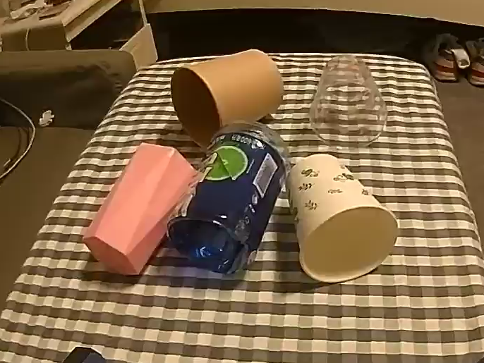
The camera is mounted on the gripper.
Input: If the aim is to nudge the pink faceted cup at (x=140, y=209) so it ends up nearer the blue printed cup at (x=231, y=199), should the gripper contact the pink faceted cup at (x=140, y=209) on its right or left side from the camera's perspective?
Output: Left
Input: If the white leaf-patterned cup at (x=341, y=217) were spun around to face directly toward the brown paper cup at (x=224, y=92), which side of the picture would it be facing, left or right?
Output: Left
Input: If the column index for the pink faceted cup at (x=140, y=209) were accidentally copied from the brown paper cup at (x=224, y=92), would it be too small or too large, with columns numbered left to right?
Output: Too large
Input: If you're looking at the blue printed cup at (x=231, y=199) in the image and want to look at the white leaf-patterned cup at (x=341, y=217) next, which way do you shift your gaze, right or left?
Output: Right
